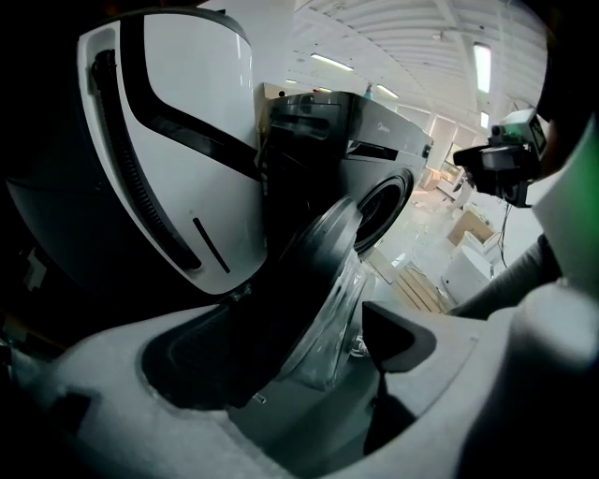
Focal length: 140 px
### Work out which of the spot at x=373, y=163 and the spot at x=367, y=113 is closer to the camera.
spot at x=367, y=113

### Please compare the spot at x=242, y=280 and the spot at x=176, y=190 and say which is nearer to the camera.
spot at x=176, y=190

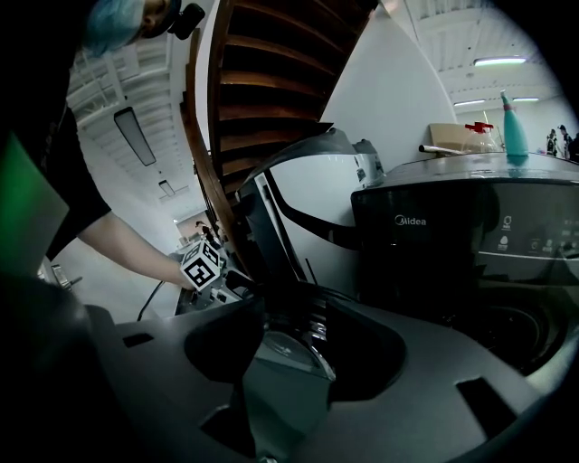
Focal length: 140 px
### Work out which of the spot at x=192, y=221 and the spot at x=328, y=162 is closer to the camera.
spot at x=328, y=162

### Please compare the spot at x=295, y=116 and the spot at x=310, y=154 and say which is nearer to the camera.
spot at x=310, y=154

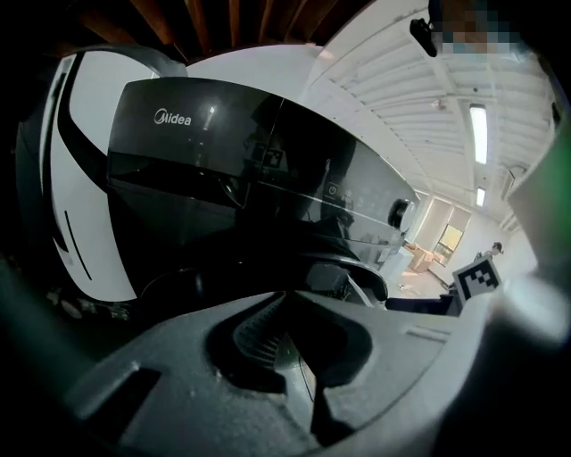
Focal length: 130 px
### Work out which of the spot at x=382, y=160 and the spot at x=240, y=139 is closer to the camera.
spot at x=240, y=139

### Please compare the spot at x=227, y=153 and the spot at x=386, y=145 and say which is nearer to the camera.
spot at x=227, y=153

